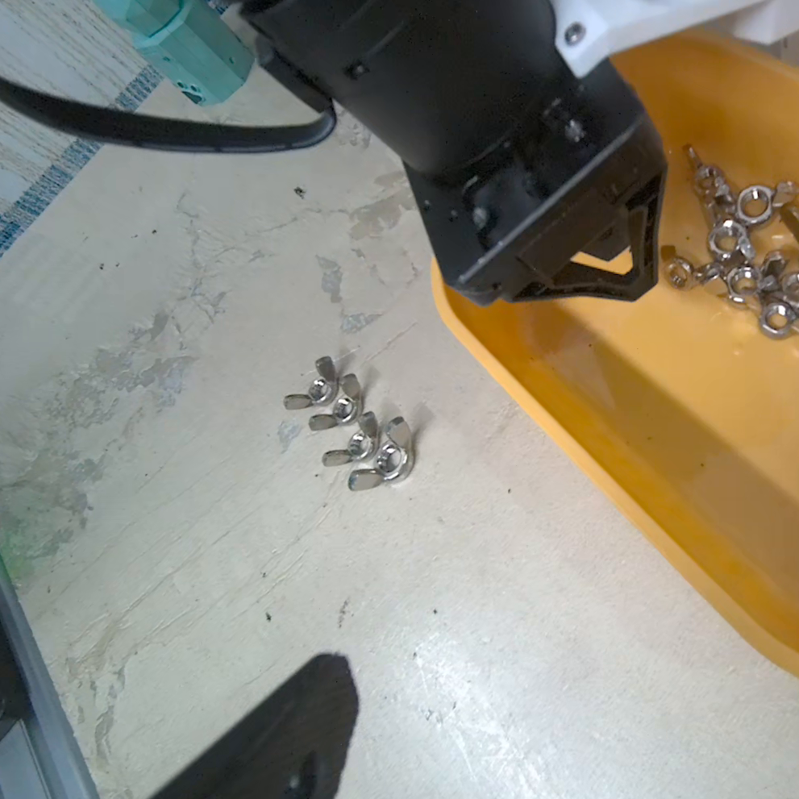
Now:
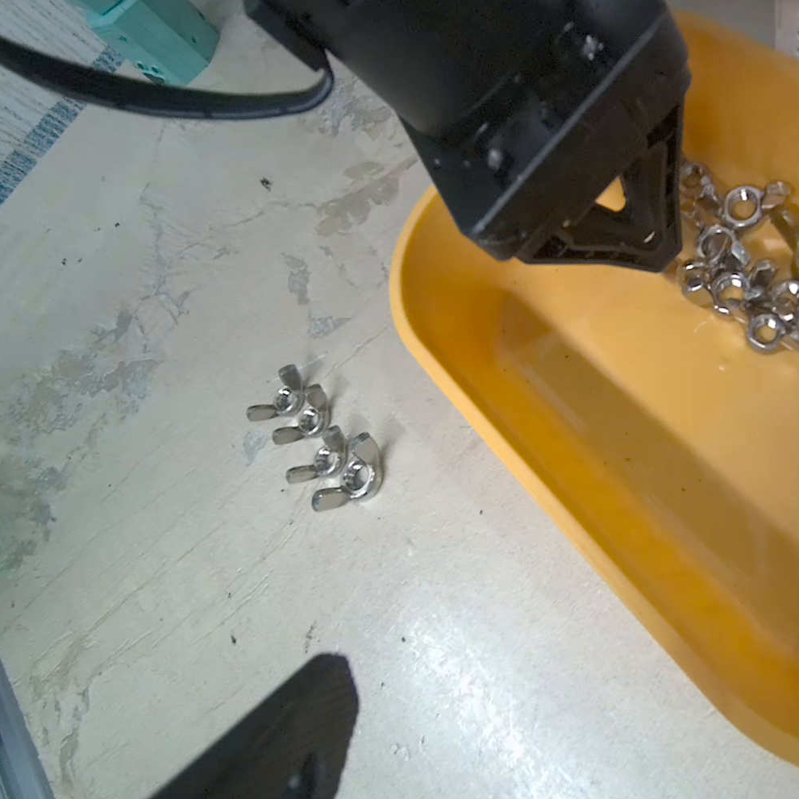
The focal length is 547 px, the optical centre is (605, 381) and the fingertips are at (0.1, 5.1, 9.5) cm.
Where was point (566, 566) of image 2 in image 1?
[591, 538]
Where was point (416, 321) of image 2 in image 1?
[460, 313]
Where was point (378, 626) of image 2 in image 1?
[410, 599]
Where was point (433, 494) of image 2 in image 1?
[463, 475]
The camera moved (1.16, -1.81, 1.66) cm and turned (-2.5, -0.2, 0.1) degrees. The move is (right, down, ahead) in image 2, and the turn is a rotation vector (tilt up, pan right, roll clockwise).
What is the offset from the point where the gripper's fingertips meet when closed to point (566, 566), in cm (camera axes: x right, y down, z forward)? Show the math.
Same point in image 1: (591, 538)
Lens distortion: small
Corrected for the turn = (591, 538) rotated by (2.5, 0.2, -0.1) degrees = (593, 512)
Shift in y = 512 - 566 = -54 px
Pixels from centre = 512 - 381 = 131 px
Depth = (focal length · move down - pixels from centre · move ahead) / shift = (547 · (-1.81) - 131 · 1.66) / (-54) = (-990.07 - 217.46) / (-54) = -1207.53 / (-54) = 22.4 cm
Right of the camera ≈ -1.6 cm
Down from the camera ≈ 7.1 cm
Offset = (right, down, depth) - fingertips = (-1.6, 7.1, 22.4) - (0.1, 5.1, 9.5) = (-1.7, 2.0, 12.9) cm
Between the fingers? no
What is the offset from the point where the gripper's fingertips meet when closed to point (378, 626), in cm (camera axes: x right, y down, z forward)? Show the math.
Same point in image 1: (410, 599)
Lens distortion: small
Corrected for the turn = (410, 599) rotated by (2.5, 0.2, -0.1) degrees = (416, 572)
Shift in y = 572 - 626 = -54 px
Pixels from centre = 572 - 381 = 191 px
Depth = (focal length · move down - pixels from centre · move ahead) / shift = (547 · (-1.81) - 191 · 1.66) / (-54) = (-990.07 - 317.06) / (-54) = -1307.13 / (-54) = 24.2 cm
Right of the camera ≈ -10.1 cm
Down from the camera ≈ 10.2 cm
Offset = (right, down, depth) - fingertips = (-10.1, 10.2, 24.2) - (0.1, 5.1, 9.5) = (-10.2, 5.1, 14.7) cm
Between the fingers? no
